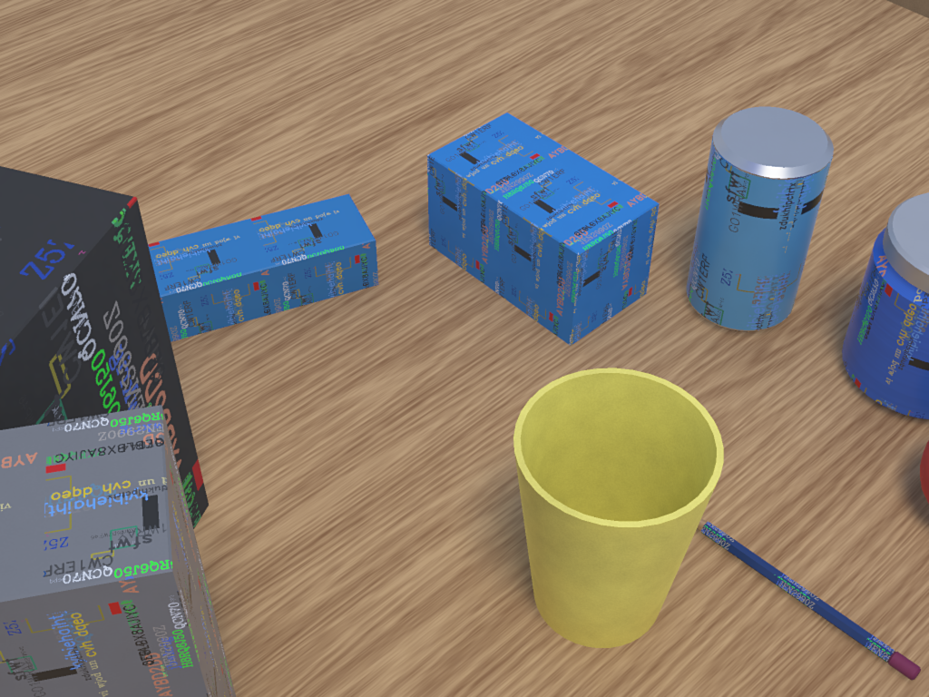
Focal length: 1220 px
<question>Which one is more distant from the lens: the cup at column 613, row 474 or the box at column 541, row 226?</question>
<answer>box</answer>
<question>Please determine how far apart the box at column 541, row 226 and the spot at pixel column 862, row 18 are. Give it in mm. Digits only.</question>
<answer>463</answer>
<question>How far back from the lens is the spot at pixel column 519, row 289, in mm? Digits only.</question>
<answer>742</answer>
<question>Let me know how far beyond the can at column 757, row 217 the spot at pixel column 862, row 18 sits along the viewing direction. Give it in mm. Digits only.</question>
<answer>328</answer>
<question>How much is the distance from the cup at column 613, row 474 to the can at column 757, row 217, in mm? Digits only.</question>
<answer>179</answer>
<question>What's the distance to the pencil at column 811, row 601 from the camera position, in mm? Digits only.</question>
<answer>597</answer>
